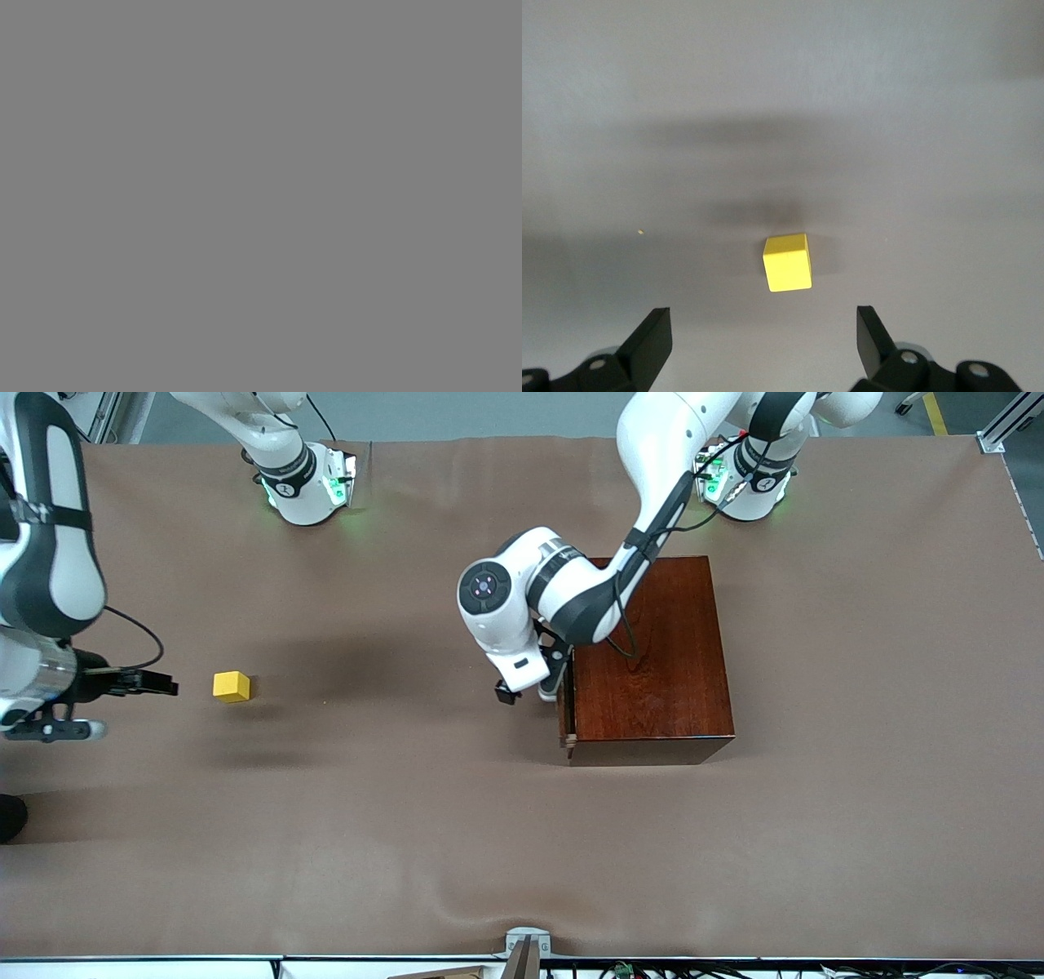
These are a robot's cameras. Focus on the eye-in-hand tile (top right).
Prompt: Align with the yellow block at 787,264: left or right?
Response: I'm going with right.

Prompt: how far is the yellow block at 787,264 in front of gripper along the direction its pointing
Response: Still 0.197m.

